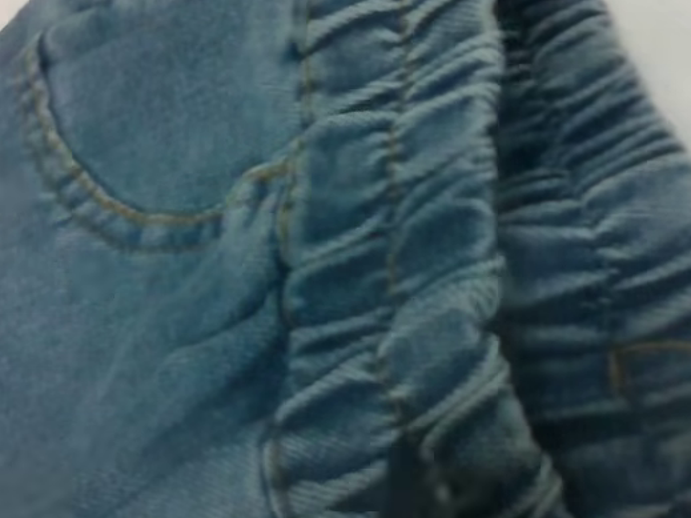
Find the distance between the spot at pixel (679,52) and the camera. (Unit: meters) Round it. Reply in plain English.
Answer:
In camera coordinates, the spot at pixel (679,52) has a depth of 0.19 m.
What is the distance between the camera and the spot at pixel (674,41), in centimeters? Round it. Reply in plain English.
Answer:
The spot at pixel (674,41) sits 19 cm from the camera.
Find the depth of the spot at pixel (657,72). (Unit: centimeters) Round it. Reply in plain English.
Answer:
From where the picture was taken, the spot at pixel (657,72) is about 19 cm away.
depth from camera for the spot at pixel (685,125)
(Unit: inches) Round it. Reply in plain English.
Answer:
The z-distance from the camera to the spot at pixel (685,125) is 7 in.
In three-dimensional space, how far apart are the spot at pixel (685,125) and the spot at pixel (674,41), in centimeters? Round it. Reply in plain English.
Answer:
The 3D distance between the spot at pixel (685,125) and the spot at pixel (674,41) comes to 2 cm.
